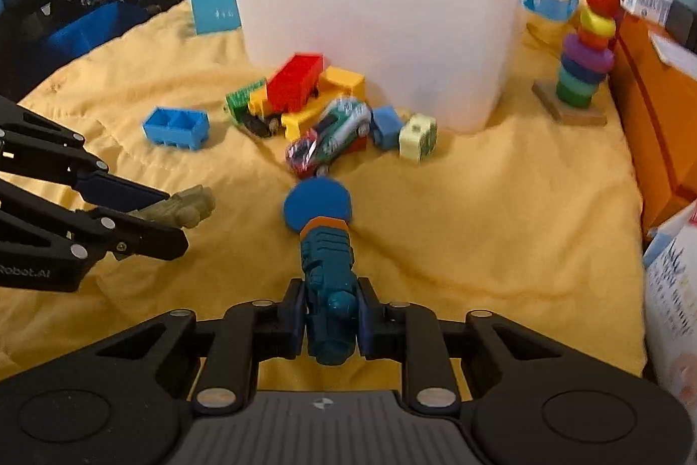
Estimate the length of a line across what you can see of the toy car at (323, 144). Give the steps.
Real size ≈ 6.4 cm
Endpoints: (295, 173), (364, 103)
Apparent size = √((364 − 295)² + (173 − 103)²) = 98 px
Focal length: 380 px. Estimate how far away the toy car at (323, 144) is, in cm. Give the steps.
Depth = focal length × real size ÷ apparent size = 380 × 6.4 ÷ 98 = 24.8 cm
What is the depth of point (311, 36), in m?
0.290
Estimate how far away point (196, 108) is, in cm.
30.3
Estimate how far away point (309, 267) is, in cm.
13.7
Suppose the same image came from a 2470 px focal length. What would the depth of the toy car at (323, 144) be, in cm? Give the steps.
Depth = focal length × real size ÷ apparent size = 2470 × 6.4 ÷ 98 = 161.3 cm
